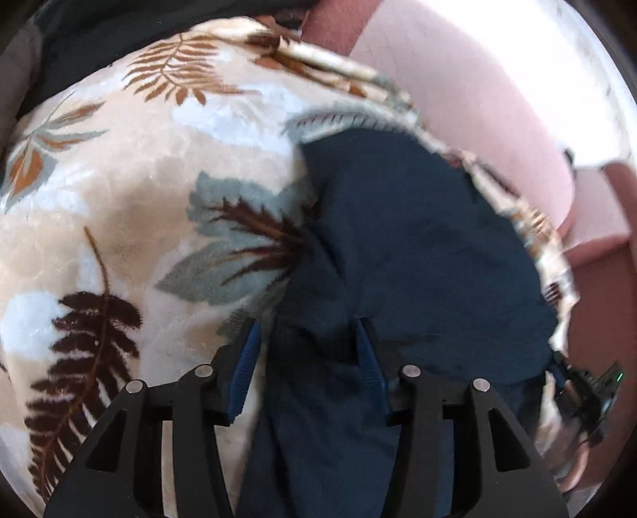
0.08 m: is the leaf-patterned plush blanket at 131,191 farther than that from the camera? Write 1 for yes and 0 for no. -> 1
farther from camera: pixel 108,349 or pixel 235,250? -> pixel 235,250
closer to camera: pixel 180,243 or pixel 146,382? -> pixel 146,382
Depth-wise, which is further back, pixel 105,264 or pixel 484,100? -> pixel 484,100
